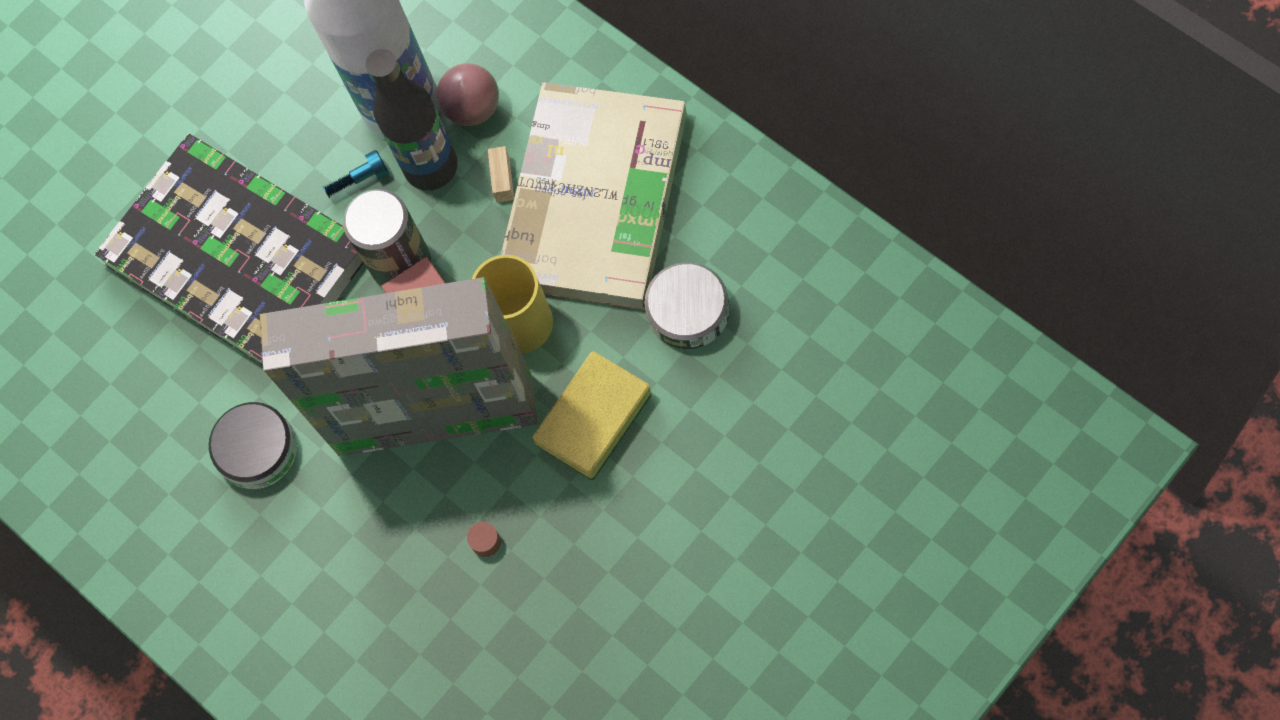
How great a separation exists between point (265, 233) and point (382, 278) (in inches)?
5.66

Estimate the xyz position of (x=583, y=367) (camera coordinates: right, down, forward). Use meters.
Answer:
(-0.057, 0.008, 1.952)

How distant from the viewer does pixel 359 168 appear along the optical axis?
206.0 centimetres

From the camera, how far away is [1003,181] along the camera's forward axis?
212.7 centimetres

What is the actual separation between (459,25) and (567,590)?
650mm

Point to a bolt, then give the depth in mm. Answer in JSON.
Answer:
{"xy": [359, 174], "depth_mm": 2058}

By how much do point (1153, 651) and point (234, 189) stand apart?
1.29 meters

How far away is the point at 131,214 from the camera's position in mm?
2062

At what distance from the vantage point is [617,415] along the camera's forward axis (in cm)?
193.1

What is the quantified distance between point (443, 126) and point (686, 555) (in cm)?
51.6

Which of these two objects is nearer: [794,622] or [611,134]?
[794,622]

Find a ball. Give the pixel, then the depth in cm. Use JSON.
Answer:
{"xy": [467, 94], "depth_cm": 203.1}

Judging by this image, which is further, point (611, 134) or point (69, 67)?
point (69, 67)

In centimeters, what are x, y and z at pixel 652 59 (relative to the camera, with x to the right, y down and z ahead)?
(1.4, -32.5, 209.2)

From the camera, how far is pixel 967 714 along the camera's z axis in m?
1.82

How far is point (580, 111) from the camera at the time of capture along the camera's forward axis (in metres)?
2.05

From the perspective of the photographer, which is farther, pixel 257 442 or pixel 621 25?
pixel 621 25

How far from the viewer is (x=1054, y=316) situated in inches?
92.11

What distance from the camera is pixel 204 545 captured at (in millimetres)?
1961
